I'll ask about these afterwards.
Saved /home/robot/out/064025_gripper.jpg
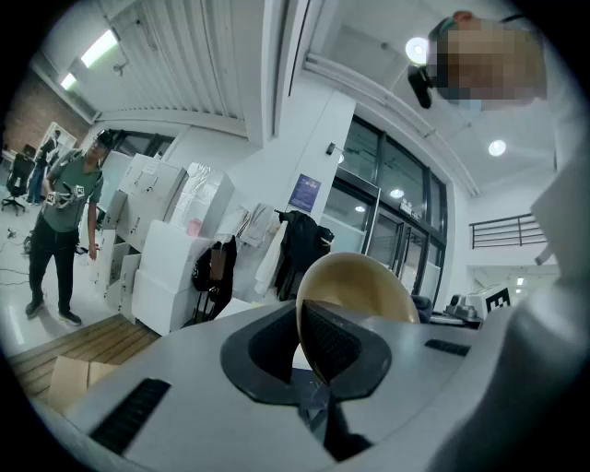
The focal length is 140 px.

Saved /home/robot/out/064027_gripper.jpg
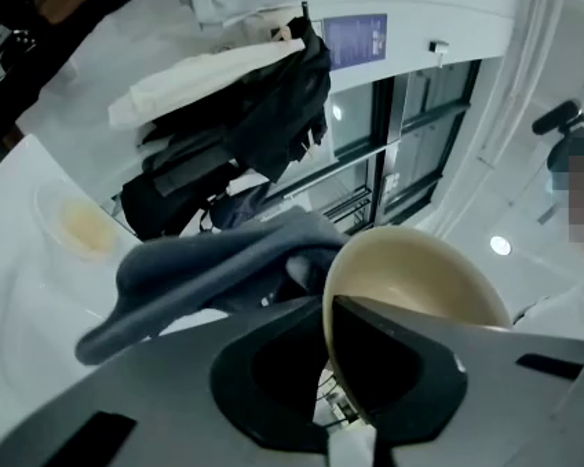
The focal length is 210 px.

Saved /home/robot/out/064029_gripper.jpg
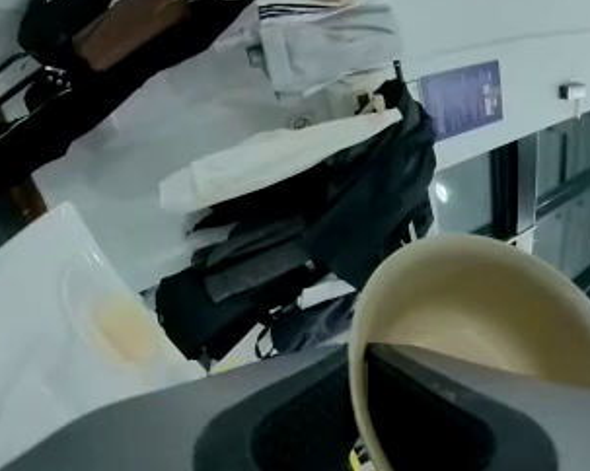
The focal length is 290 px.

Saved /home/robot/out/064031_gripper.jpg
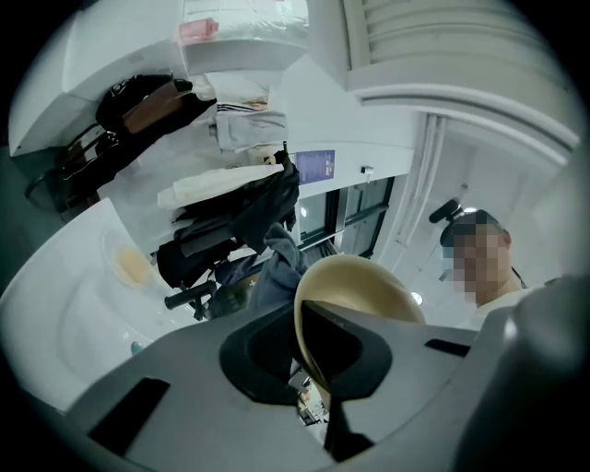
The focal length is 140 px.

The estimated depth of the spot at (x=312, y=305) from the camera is 0.1 m.
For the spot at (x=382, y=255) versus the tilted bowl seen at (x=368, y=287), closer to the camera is the tilted bowl seen at (x=368, y=287).
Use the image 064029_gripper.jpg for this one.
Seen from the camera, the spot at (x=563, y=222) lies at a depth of 2.2 m.
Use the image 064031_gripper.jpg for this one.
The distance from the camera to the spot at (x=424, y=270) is 3.2 m.
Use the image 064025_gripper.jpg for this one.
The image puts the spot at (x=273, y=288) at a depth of 1.5 m.
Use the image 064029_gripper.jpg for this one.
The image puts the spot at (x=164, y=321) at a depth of 1.0 m.
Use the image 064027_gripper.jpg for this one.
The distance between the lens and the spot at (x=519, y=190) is 2.4 m.
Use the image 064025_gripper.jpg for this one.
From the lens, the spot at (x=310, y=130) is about 1.8 m away.
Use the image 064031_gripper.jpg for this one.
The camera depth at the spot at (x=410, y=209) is 2.9 m.
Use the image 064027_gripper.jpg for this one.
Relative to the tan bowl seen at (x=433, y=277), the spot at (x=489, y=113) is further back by 1.9 m.
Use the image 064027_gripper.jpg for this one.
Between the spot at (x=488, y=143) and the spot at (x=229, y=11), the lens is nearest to the spot at (x=229, y=11).
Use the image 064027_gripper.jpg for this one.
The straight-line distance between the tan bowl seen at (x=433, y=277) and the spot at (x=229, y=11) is 0.8 m.
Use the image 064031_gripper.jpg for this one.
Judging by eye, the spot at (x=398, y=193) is 2.8 m from the camera.
